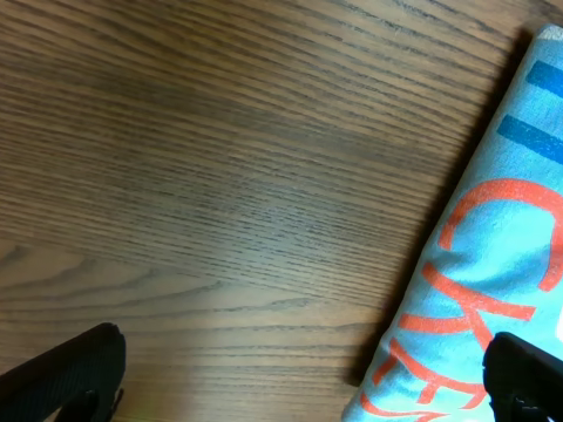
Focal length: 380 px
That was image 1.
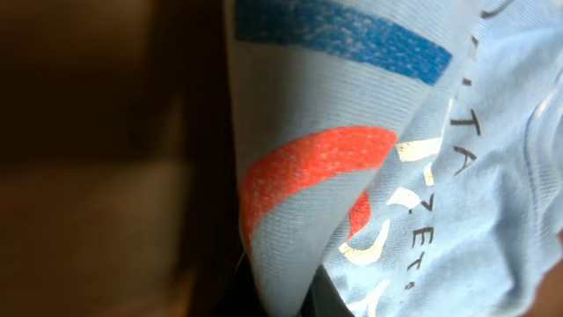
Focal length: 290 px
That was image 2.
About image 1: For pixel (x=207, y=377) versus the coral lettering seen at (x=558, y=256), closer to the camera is the coral lettering seen at (x=558, y=256).
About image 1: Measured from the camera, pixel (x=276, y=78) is 0.150 m away.
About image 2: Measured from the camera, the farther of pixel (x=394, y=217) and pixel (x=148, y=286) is pixel (x=394, y=217).
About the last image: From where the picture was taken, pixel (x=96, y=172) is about 0.101 m away.
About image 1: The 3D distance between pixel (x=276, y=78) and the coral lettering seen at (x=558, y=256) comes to 0.146 m.
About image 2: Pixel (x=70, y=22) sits 0.084 m from the camera.
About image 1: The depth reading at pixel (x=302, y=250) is 0.188 m.
